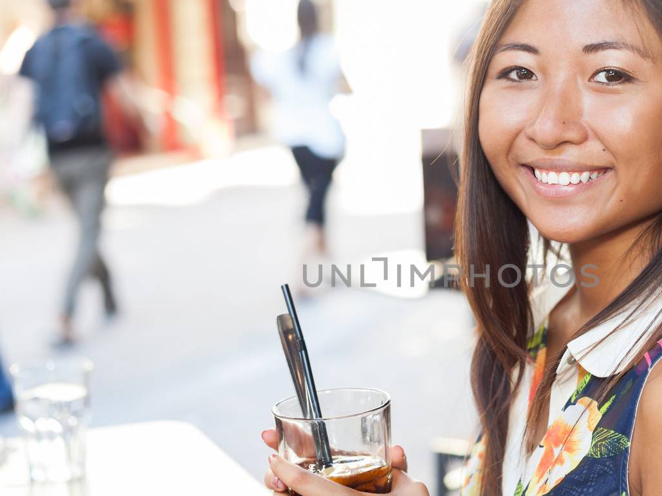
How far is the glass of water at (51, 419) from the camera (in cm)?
174.9
